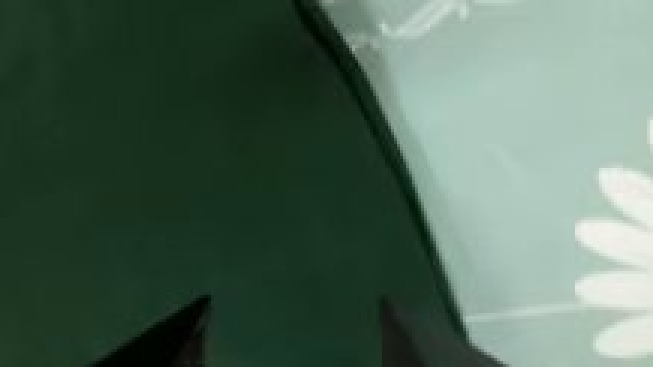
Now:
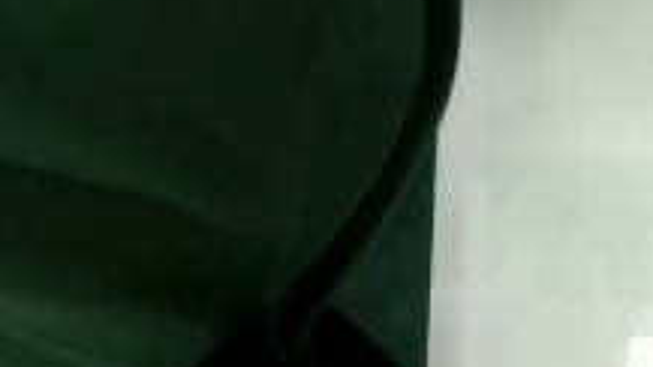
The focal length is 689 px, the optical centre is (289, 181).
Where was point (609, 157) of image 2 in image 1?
out of view
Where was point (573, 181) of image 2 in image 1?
out of view
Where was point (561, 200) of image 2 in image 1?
out of view
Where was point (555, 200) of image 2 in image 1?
out of view
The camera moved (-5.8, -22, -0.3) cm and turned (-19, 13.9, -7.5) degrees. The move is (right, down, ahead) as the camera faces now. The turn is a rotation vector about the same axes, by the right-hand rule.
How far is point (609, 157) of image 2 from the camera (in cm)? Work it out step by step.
Match in image 1: out of view, so can't triangulate
Depth ≈ 17.9 cm
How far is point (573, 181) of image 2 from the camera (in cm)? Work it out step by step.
Match in image 1: out of view, so can't triangulate
Depth ≈ 18.5 cm
